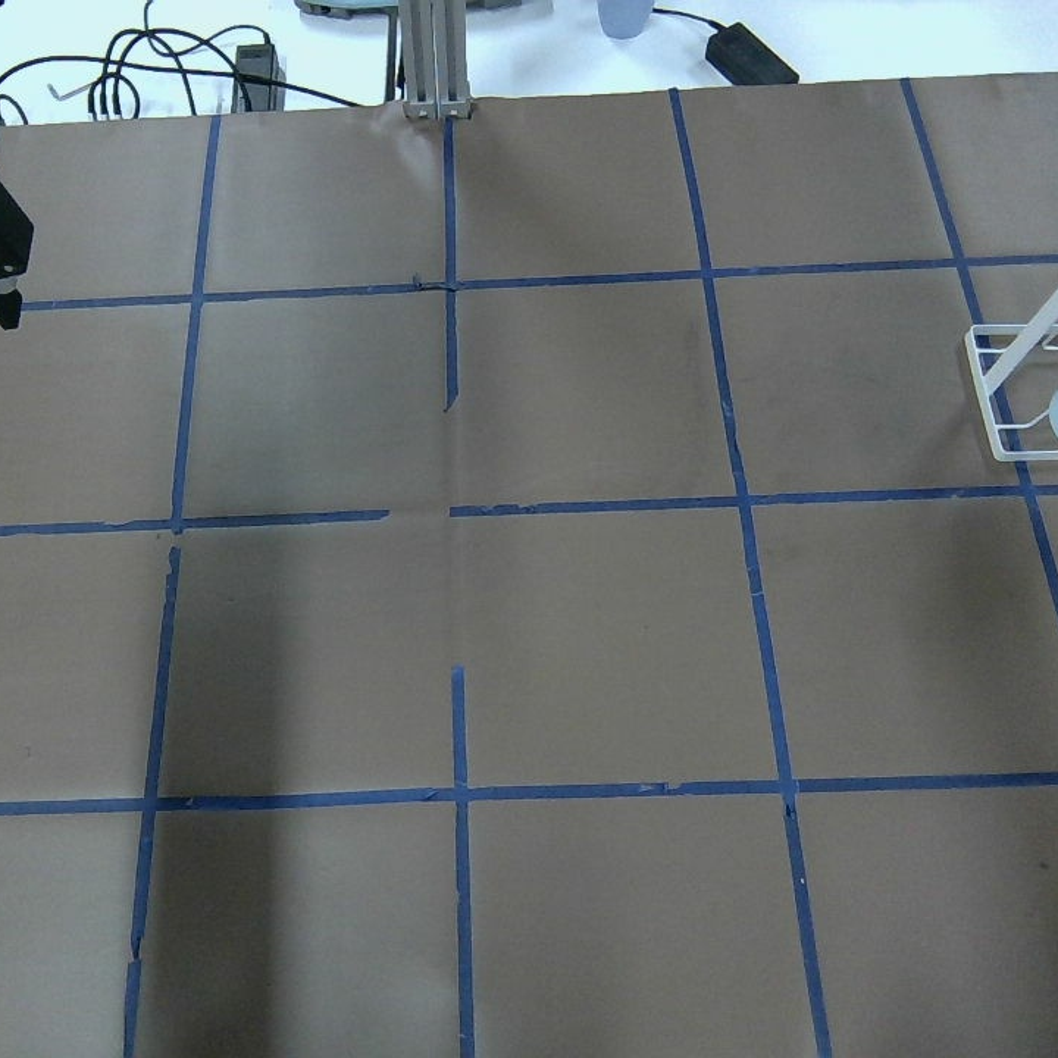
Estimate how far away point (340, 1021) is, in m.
0.721
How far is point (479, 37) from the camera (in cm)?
122.8
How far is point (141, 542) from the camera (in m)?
0.893
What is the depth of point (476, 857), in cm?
76.6
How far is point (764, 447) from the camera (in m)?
0.896
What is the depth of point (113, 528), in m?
0.897
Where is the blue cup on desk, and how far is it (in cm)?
(623, 19), 118.7 cm
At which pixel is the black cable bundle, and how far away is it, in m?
(134, 50), 1.231 m
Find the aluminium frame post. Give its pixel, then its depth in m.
(435, 65), 1.002 m
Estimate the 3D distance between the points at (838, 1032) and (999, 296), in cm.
65.4
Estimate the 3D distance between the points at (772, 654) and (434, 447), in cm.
33.2
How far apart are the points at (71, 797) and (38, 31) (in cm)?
98.1
